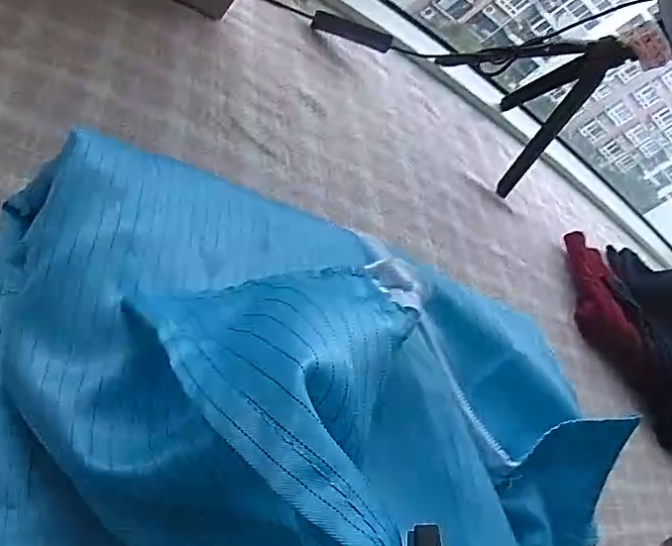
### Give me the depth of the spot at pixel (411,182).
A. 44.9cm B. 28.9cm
A

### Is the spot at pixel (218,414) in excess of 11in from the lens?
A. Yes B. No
B

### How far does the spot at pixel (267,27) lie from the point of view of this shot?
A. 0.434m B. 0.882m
A

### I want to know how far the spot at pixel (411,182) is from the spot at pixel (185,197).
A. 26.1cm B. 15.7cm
A

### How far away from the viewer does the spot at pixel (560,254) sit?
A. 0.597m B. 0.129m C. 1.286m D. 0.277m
A

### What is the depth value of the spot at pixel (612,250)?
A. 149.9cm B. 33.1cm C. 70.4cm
C

